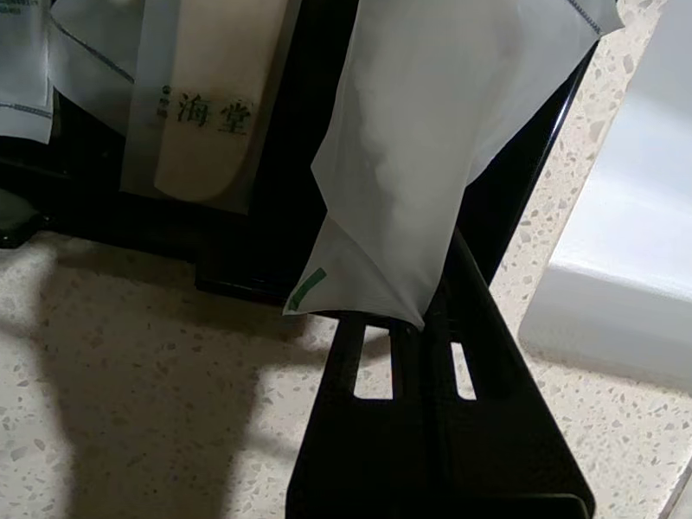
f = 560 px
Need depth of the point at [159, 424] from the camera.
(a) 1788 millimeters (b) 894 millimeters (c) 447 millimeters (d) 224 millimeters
d
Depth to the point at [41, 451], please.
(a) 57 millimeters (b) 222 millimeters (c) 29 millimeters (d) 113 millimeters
b
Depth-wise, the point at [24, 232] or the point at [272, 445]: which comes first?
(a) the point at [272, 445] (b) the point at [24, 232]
b
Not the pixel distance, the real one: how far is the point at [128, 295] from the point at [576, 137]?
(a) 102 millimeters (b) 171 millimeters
b
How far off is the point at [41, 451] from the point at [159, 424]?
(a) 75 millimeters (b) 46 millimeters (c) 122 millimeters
b
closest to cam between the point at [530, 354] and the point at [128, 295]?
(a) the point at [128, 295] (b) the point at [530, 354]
a
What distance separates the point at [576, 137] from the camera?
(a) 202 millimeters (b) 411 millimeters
a
